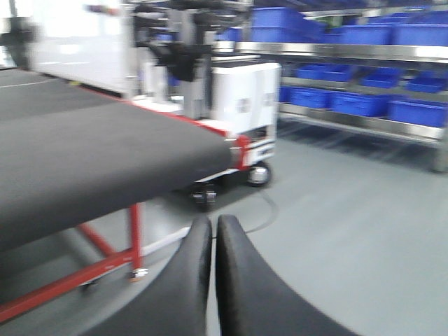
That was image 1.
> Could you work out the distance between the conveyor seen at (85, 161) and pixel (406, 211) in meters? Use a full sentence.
A straight line from the conveyor seen at (85, 161) to pixel (406, 211) would be 2.02 m long.
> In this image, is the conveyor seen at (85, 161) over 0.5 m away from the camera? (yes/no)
yes
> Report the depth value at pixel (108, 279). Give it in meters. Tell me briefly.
Pixel (108, 279) sits 1.42 m from the camera.
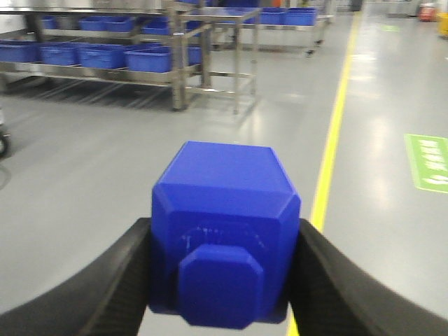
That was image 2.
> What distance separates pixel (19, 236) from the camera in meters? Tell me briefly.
From the lens, pixel (19, 236) is about 1.64 m away.
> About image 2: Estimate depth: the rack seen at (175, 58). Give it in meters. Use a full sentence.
The camera's distance to the rack seen at (175, 58) comes out to 2.85 m.
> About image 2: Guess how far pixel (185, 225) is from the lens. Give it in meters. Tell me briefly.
From the lens, pixel (185, 225) is about 0.10 m away.
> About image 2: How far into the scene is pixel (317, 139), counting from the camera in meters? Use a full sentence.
Seen from the camera, pixel (317, 139) lies at a depth of 2.50 m.
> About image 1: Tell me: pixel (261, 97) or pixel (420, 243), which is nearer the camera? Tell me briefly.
Depth-wise, of pixel (261, 97) and pixel (420, 243), the nearer is pixel (420, 243).
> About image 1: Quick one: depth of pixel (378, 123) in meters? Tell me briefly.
Along the camera's viewing axis, pixel (378, 123) is 2.83 m out.
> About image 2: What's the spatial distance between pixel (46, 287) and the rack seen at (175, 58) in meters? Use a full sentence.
The distance of pixel (46, 287) from the rack seen at (175, 58) is about 2.01 m.
